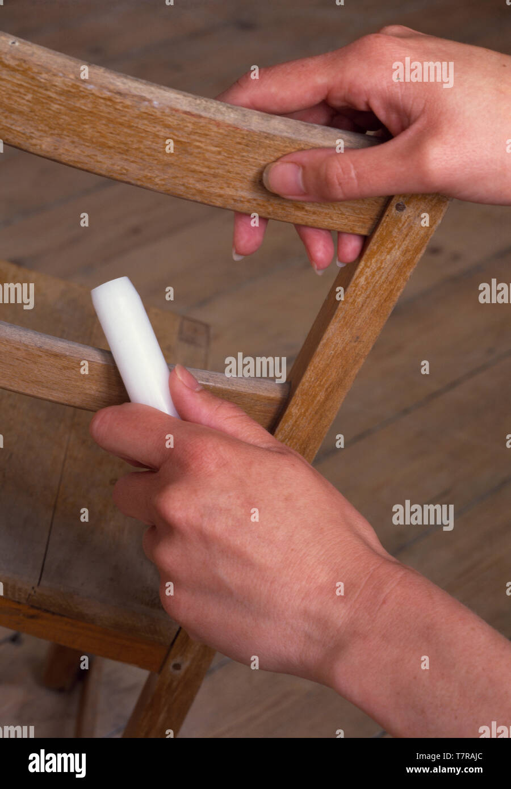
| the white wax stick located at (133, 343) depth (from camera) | 505 mm |
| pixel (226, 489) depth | 498 mm |
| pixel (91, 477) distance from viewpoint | 682 mm |
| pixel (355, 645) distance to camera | 486 mm |
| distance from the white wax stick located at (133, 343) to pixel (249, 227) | 107 mm |
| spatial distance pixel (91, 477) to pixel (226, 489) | 200 mm |
